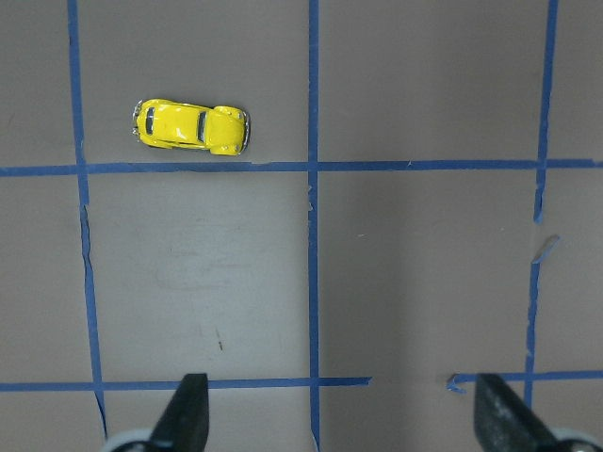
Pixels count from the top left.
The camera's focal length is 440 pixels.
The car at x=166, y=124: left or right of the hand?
Going by the photo, left.

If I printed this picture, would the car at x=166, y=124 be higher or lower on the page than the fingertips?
In the picture, the car at x=166, y=124 appears higher than the fingertips.

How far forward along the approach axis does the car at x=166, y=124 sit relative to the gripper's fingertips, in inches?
That'd be 10.5 in.

